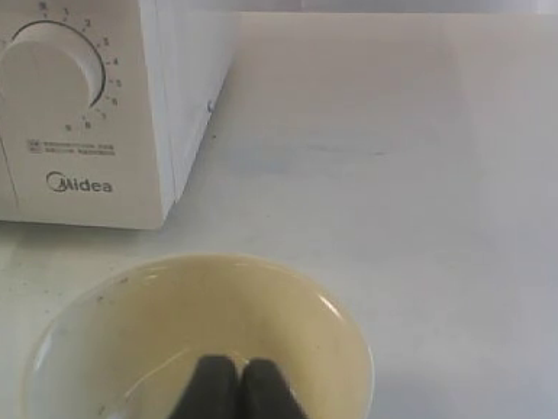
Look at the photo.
[request] Compared with the point at (13,268), is the bowl near (123,376) farther from the camera?
[reply] no
[request] Please report the distance between the lens and the point at (557,263). [millimetres]
[reply] Somewhere near 387 mm.
[request] Depth reading at the point at (384,316) (millimetres)?
[reply] Looks like 358 mm.
[request] How far off is the point at (263,47) from whoever took this picture (millimetres)?
[reply] Roughly 656 mm from the viewpoint.
